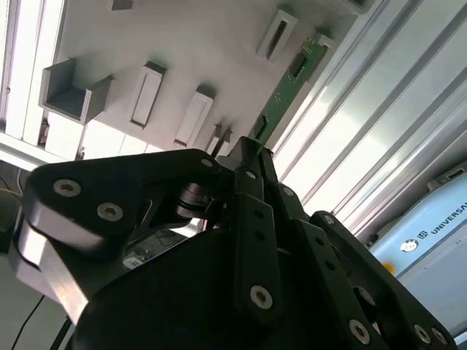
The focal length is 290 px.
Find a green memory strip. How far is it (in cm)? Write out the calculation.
Position in the image: (303, 65)
Endpoints: (257, 140), (317, 43)
Span in pixels = √((317 − 257)² + (140 − 43)²) = 114 px
Physical span ≈ 6.2 cm
Distance = focal length × physical span / span in pixels = 290 × 6.2 / 114 = 15.8 cm
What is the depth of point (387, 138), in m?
0.281
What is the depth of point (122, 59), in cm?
24.5
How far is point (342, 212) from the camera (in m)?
0.333
